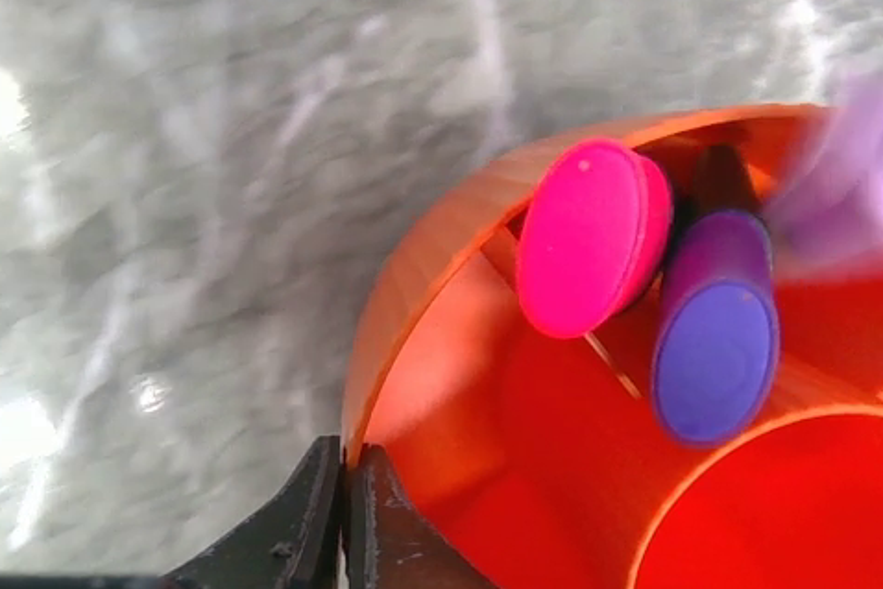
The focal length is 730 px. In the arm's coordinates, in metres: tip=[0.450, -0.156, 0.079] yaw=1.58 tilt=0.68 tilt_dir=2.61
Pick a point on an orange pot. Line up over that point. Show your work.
Orange pot: pixel (832, 519)
Spot straight below the gripper: (279, 369)
Gap right in the picture ≈ 0.084 m
Gap up in the picture ≈ -0.008 m
Picture right, in the arm's axes = (cos(yaw), sin(yaw)) = (cos(1.58), sin(1.58)) = (-0.009, 1.000)
Picture up, in the arm's axes = (-sin(yaw), cos(yaw)) = (-1.000, -0.009)
Move = gap right × picture right + gap up × picture up = 0.084 × (-0.009, 1.000) + (-0.008) × (-1.000, -0.009) = (0.007, 0.084) m
Goal = tip + move = (0.450, -0.156) + (0.007, 0.084) = (0.457, -0.072) m
Length of the move = √(0.007² + 0.084²) = 0.084 m
Lined up already (within 0.02 m)? 0.084 ≥ 0.02, so no
